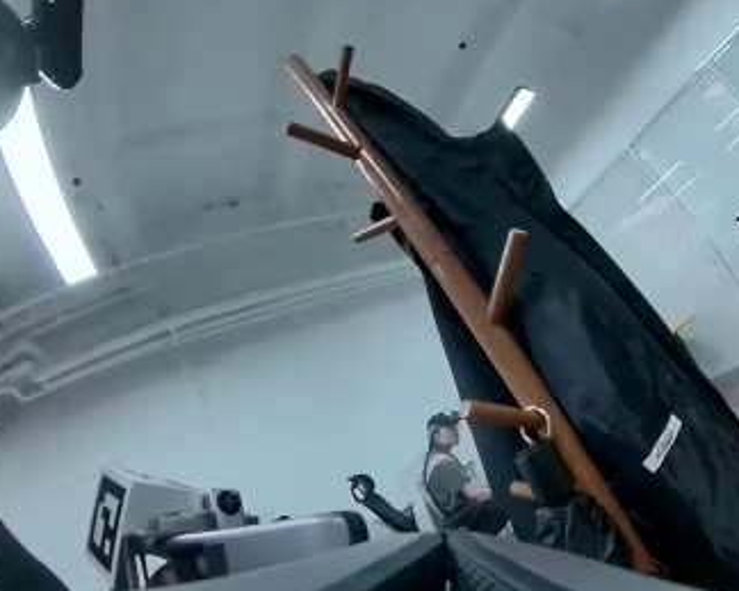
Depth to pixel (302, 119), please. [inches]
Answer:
About 117.7 in from the camera.
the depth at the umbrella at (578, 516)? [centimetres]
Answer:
About 21.1 cm from the camera.
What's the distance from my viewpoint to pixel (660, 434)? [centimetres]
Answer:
Maybe 21.5 cm.
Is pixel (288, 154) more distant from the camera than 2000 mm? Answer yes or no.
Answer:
Yes
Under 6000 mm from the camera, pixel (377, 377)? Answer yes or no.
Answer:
Yes
